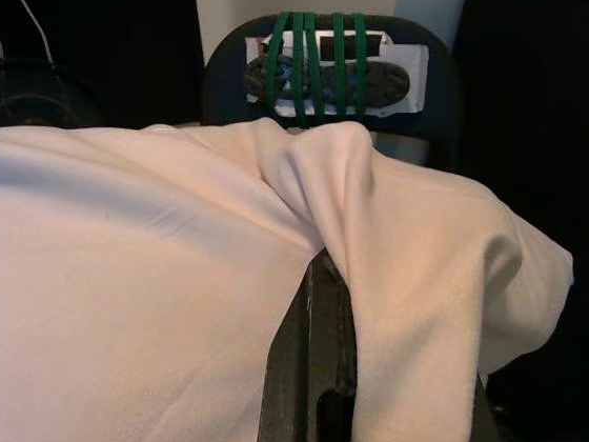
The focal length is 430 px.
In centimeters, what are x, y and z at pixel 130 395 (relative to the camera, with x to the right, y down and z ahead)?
(-3.3, 3.5, 8.9)

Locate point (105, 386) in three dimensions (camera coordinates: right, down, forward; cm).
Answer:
(-3.9, 3.4, 9.0)

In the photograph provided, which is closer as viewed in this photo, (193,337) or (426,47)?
(193,337)

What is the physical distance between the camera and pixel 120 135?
14.3cm

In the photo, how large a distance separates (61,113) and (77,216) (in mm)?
943

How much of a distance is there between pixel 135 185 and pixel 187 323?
4.6 cm

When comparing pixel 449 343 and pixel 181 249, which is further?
pixel 181 249

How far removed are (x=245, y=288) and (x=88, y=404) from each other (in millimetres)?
41

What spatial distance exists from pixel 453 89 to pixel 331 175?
0.593 meters

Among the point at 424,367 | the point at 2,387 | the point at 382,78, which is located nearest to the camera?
the point at 424,367

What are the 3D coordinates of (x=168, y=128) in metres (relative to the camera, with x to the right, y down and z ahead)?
(-0.045, -0.033, 0.152)

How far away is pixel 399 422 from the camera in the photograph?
0.207 ft

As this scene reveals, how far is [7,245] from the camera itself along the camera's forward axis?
11.6cm

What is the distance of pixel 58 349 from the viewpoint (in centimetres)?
9.5

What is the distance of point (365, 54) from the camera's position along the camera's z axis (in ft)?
1.950

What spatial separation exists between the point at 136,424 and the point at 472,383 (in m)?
0.064

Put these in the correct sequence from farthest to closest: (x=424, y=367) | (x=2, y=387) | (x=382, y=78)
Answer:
(x=382, y=78) → (x=2, y=387) → (x=424, y=367)

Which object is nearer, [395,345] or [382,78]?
[395,345]

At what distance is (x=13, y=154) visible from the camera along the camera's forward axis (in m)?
0.121

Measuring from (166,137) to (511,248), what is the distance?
0.360 feet

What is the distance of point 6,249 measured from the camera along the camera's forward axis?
0.115 meters

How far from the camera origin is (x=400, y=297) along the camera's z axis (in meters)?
0.073

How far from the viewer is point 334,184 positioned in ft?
0.345
